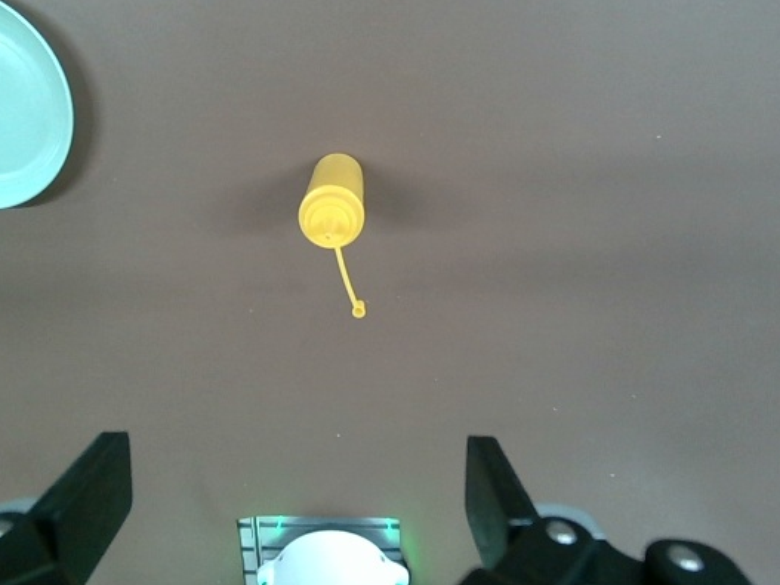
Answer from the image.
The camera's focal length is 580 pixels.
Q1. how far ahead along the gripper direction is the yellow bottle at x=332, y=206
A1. 25.0 centimeters forward.

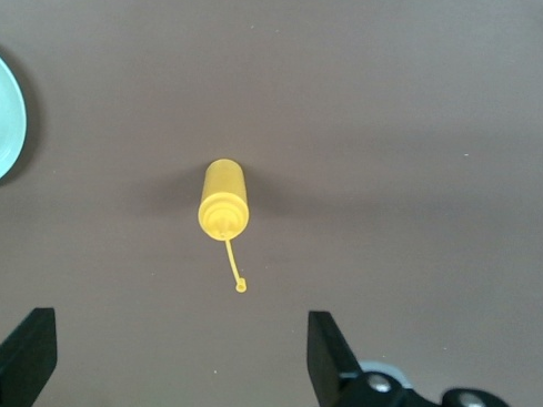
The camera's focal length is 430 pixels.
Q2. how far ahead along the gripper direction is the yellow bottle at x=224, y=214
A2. 23.2 centimeters forward.

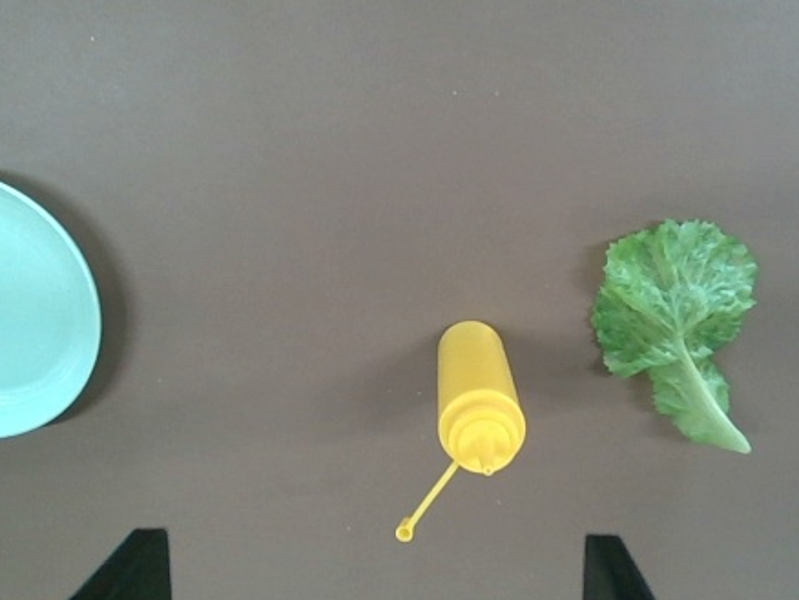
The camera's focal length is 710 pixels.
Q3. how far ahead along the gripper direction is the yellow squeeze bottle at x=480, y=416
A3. 21.0 centimeters forward.

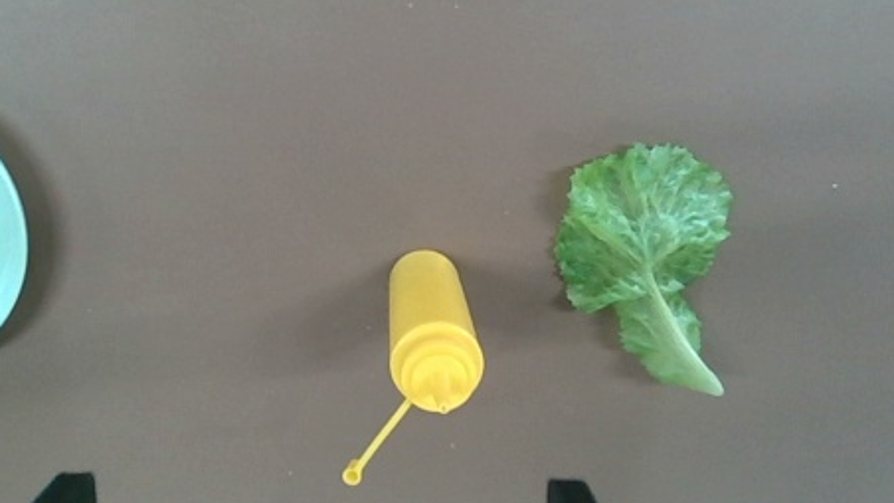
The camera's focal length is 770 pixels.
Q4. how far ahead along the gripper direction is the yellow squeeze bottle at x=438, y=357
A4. 21.4 centimeters forward.

